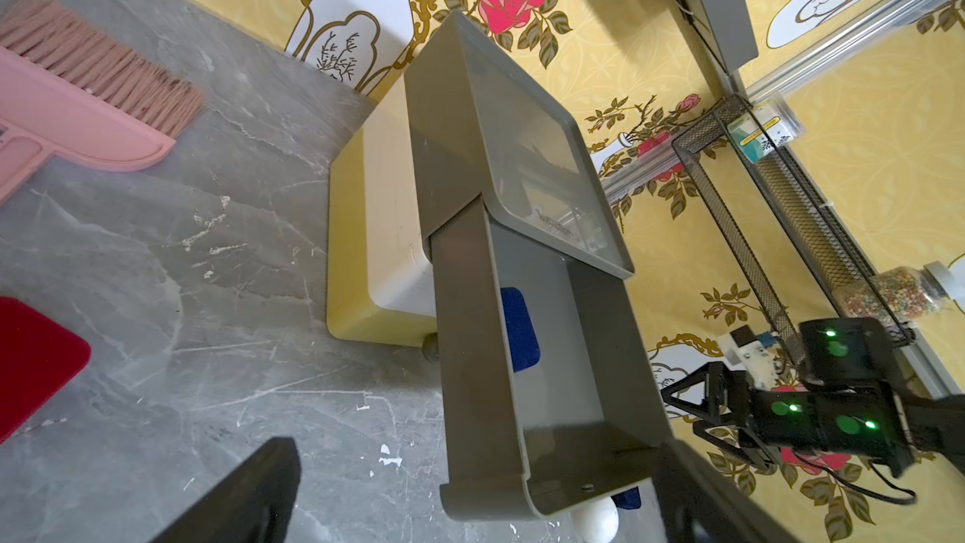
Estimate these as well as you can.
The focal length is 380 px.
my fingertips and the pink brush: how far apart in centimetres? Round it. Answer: 38
